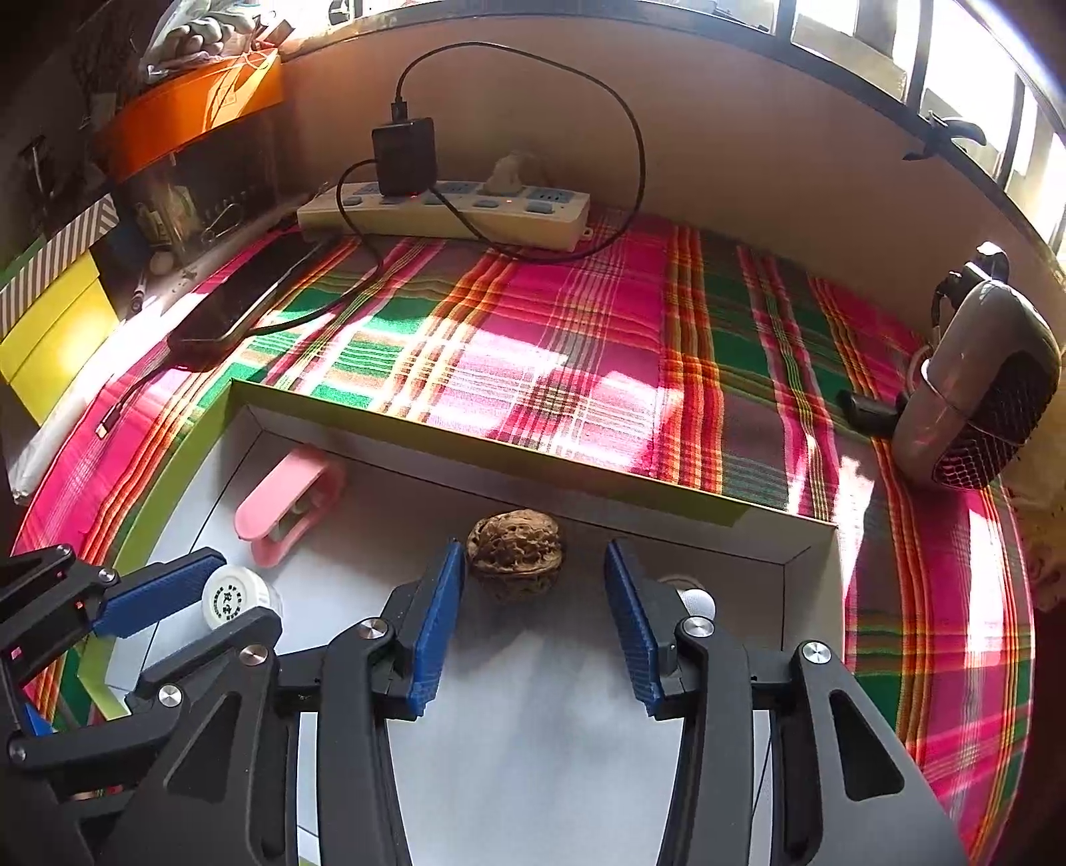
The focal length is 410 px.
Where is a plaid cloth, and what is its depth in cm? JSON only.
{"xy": [686, 356], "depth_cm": 21.0}
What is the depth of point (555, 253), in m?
0.268
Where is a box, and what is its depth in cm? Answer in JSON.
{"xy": [534, 756], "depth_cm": 9.9}
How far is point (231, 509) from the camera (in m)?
0.139
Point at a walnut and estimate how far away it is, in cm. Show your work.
Position in the image: (516, 548)
Edges: (469, 566), (563, 544)
Span in the image = √((563 − 469)² + (566 − 544)²) = 97 px
Actual span ≈ 2.8 cm
Depth = focal length × actual span / span in the image = 410 × 2.8 / 97 = 11.8 cm
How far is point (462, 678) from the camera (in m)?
0.112
